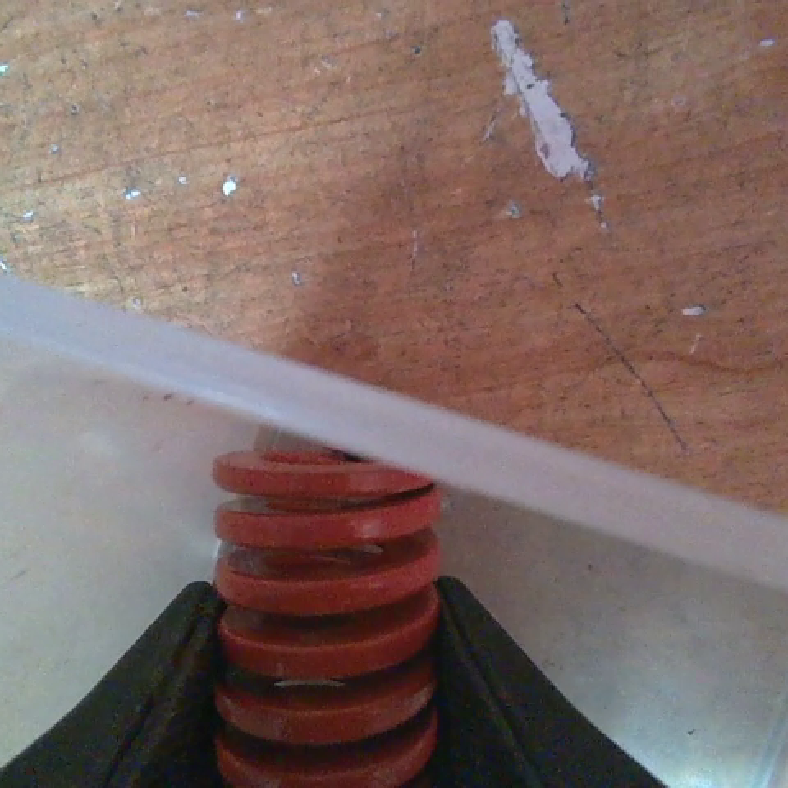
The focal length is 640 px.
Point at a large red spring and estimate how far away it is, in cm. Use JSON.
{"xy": [325, 570], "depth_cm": 7.7}
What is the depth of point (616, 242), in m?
0.097
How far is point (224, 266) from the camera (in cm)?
10.4
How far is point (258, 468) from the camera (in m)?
0.081
